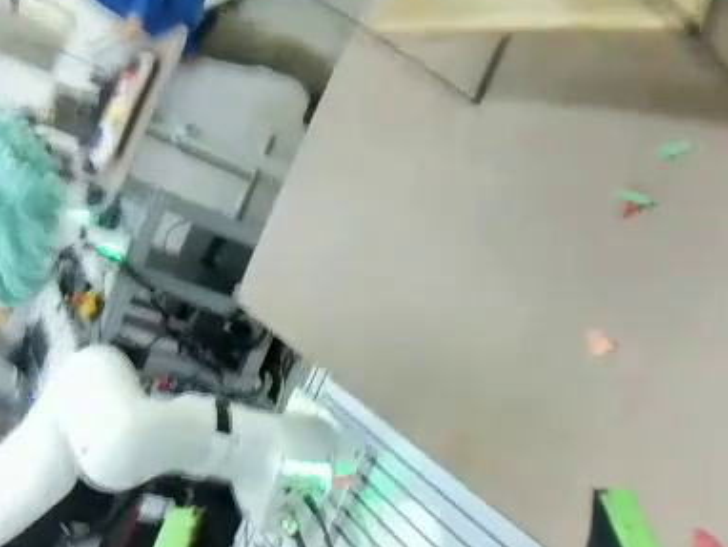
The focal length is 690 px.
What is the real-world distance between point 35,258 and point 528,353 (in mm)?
421

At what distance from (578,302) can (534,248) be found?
83mm

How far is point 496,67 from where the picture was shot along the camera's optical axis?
78.1cm

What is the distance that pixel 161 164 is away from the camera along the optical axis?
305.4 cm

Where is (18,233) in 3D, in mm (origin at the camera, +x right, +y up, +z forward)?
(-221, 28, 402)

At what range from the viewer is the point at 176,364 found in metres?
2.553

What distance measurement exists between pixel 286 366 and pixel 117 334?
699mm

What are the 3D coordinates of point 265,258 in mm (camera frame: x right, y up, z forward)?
(-157, 25, 1090)

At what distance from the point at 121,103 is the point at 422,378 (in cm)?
194.6

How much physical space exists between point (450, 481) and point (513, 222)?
1.113ft

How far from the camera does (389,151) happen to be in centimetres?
90.3

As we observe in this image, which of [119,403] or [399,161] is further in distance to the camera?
[399,161]

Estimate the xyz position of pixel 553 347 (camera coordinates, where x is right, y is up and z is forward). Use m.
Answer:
(0.168, -0.064, 0.588)

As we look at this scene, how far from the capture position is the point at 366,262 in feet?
2.827

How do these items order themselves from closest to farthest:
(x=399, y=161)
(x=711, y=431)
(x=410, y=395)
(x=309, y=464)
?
(x=711, y=431)
(x=410, y=395)
(x=399, y=161)
(x=309, y=464)

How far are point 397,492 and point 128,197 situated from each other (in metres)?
1.873

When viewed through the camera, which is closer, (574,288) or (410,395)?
(574,288)

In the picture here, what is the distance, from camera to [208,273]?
8.419 feet

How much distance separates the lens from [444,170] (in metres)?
0.798

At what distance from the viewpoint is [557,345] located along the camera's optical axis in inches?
23.07

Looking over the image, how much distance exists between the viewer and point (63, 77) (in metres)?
4.763

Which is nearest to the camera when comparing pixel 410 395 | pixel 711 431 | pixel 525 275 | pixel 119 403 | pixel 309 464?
pixel 711 431
